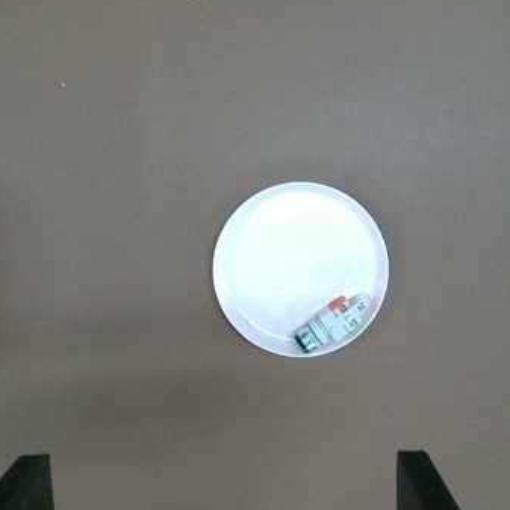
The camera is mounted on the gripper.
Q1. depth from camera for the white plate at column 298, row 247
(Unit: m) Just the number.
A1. 0.630

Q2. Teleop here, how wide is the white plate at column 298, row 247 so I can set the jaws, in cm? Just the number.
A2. 18.4

